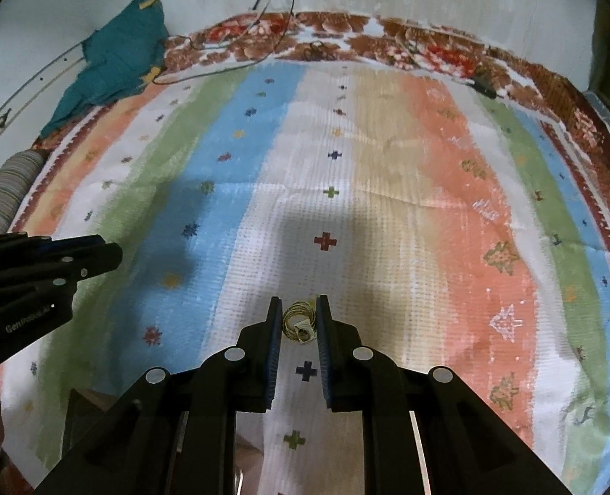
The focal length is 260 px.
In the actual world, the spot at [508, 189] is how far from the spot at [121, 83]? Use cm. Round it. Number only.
93

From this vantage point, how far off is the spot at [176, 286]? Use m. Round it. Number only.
0.22

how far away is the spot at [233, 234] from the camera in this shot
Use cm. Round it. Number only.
24

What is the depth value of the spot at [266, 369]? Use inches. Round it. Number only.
3

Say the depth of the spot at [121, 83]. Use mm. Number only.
490

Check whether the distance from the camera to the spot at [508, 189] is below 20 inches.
yes

